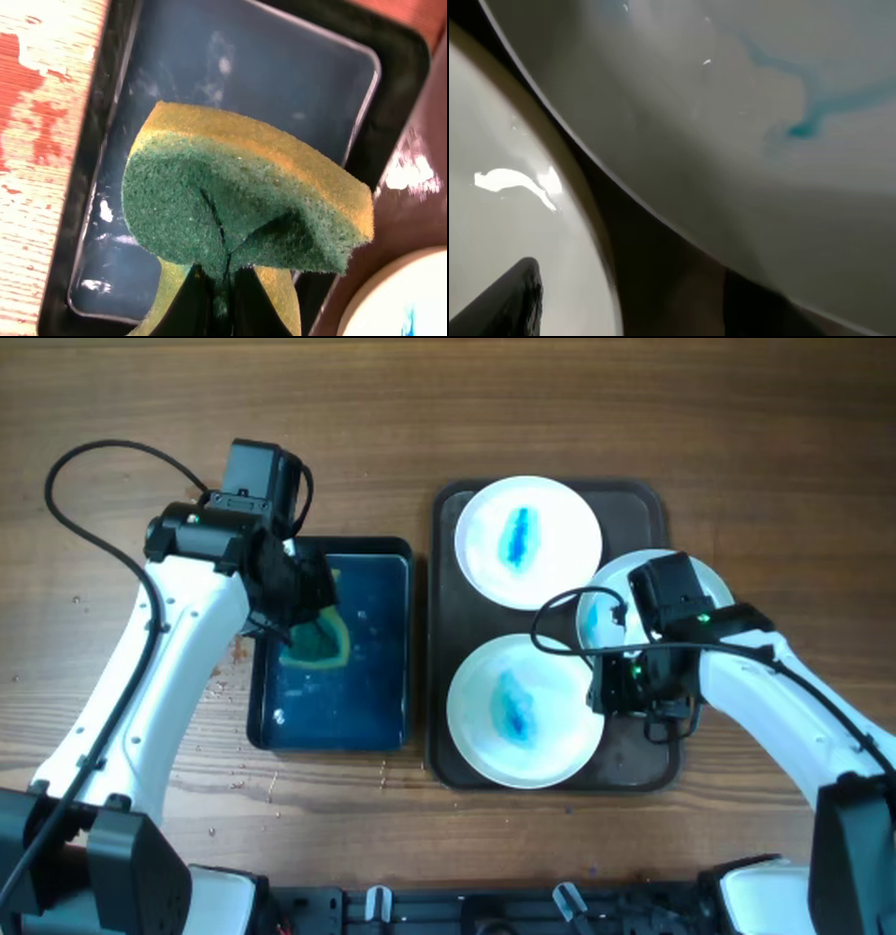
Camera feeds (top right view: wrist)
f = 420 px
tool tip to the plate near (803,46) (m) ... 0.062
